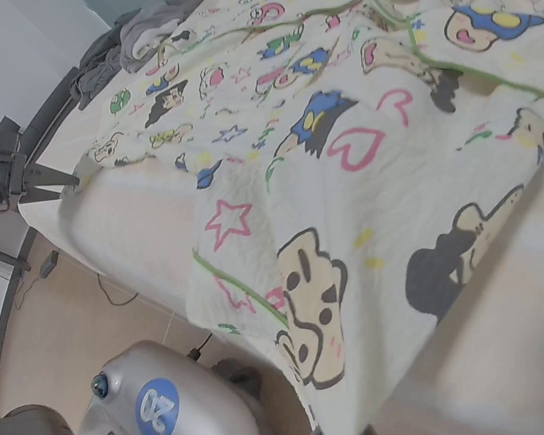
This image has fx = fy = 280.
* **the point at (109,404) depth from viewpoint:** 39.3 centimeters.
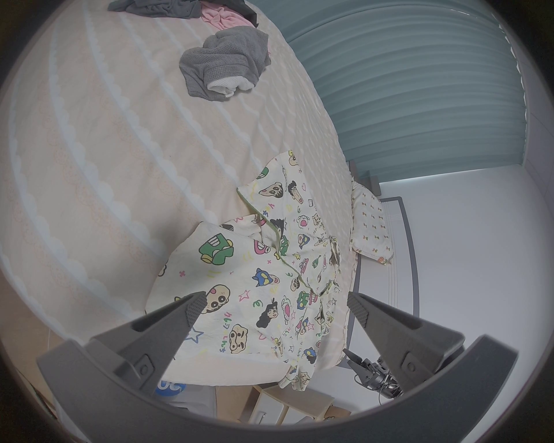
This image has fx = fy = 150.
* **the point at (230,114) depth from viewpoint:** 24.3 centimeters.
